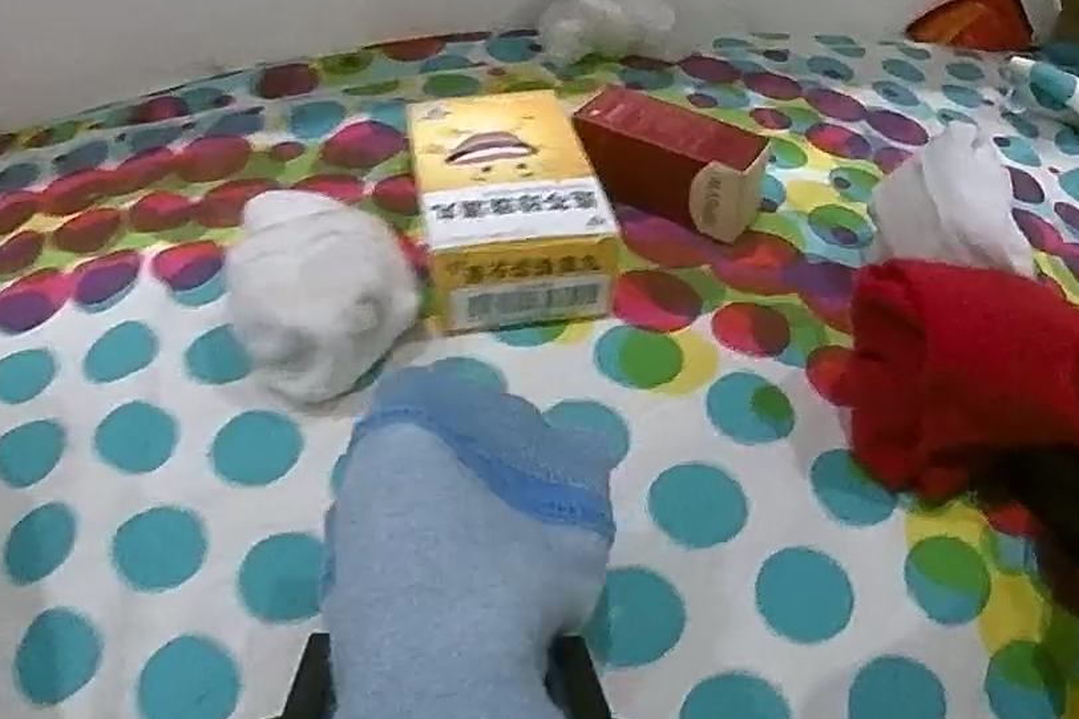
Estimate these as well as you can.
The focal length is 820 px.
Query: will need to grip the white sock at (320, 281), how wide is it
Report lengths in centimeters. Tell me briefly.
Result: Probably around 4.8 cm.
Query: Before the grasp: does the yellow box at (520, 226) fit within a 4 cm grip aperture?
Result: no
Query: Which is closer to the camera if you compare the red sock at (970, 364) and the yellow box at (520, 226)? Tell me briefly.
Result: That would be the red sock.
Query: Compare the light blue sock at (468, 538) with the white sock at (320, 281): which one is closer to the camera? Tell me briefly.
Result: The light blue sock, by the look of it.
